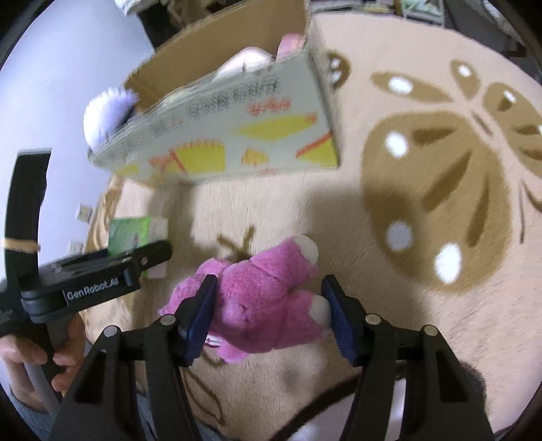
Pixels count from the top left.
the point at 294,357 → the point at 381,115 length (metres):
0.22
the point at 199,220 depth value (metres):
0.21
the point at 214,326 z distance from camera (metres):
0.10
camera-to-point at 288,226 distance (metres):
0.17
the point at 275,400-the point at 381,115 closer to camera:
point at 275,400
